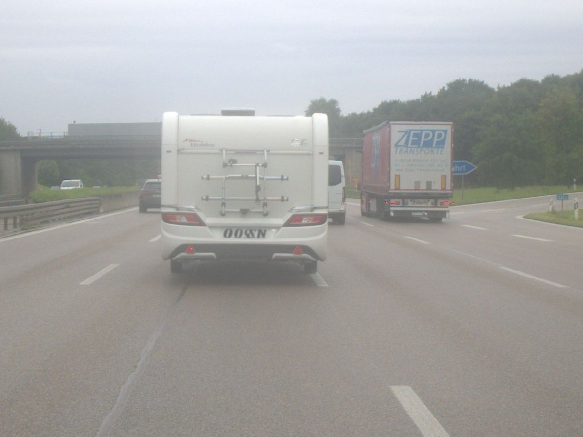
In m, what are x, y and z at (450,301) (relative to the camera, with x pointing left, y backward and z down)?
(-2.03, -21.41, 1.05)

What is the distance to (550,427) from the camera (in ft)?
34.6

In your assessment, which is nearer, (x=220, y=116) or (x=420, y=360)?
(x=420, y=360)

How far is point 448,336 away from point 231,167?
7147 millimetres

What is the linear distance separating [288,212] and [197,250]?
4.55 ft

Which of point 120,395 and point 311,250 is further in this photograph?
point 311,250

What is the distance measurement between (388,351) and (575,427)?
15.3 ft

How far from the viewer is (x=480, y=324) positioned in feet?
58.7

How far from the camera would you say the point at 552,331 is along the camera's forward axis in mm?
17260

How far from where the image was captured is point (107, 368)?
44.3ft

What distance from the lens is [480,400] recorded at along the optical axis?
11697mm

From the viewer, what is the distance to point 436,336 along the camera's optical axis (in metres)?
16.7

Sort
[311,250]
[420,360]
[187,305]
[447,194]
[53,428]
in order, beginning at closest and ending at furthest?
[53,428] < [420,360] < [187,305] < [311,250] < [447,194]

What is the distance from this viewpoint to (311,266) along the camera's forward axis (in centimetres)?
2348

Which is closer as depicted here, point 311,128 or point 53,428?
point 53,428

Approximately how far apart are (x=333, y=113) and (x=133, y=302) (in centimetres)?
450

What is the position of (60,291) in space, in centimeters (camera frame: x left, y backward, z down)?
(311, -2248, 97)

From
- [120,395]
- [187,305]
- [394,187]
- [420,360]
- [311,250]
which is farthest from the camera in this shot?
[394,187]

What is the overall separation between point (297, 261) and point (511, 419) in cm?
1551

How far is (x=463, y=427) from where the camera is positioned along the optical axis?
10471mm

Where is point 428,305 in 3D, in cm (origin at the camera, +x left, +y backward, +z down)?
(-167, -2047, 106)

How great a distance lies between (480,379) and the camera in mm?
12955

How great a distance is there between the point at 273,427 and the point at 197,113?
43.3ft
